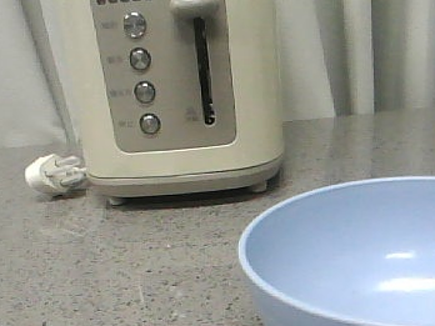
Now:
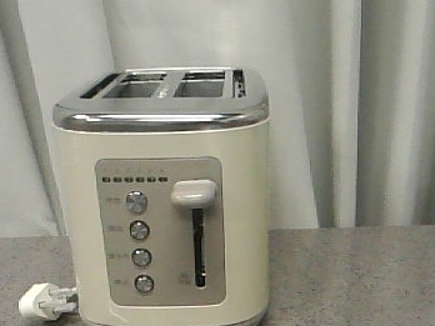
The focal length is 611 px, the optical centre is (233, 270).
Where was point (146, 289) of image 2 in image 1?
[153, 130]
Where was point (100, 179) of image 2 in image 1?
[95, 2]
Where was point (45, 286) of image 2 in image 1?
[51, 157]
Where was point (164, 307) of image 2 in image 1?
[172, 151]
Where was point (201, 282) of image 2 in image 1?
[210, 119]
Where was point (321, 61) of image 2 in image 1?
out of view
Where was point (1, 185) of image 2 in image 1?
[6, 89]
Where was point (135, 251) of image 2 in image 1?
[137, 85]
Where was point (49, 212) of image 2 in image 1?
[56, 116]
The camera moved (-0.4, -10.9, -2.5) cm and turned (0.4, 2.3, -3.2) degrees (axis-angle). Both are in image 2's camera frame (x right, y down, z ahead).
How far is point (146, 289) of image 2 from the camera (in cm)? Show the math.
Match in image 1: (153, 130)
Lens distortion: small
With the camera's turn undone = (153, 130) rotated by (-0.4, -2.3, 3.2) degrees = (136, 129)
Shift in y = 129 − 289 = -160 px
Pixels from centre = 129 − 270 = -141 px
Depth = (focal length × move down − pixels from centre × move ahead) / shift = (611 × (-10.9) − (-141) × (-2.5)) / (-160) = (-6659.9 − 352.5) / (-160) = -7012.4 / (-160) = 43.8 cm
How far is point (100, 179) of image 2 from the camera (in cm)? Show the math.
Match in image 1: (95, 2)
Lens distortion: small
With the camera's turn undone = (95, 2) rotated by (-0.4, -2.3, 3.2) degrees = (85, -3)
Shift in y = -3 − 179 = -182 px
Pixels from centre = -3 − 270 = -273 px
Depth = (focal length × move down − pixels from centre × move ahead) / shift = (611 × (-10.9) − (-273) × (-2.5)) / (-182) = (-6659.9 − 682.5) / (-182) = -7342.4 / (-182) = 40.3 cm
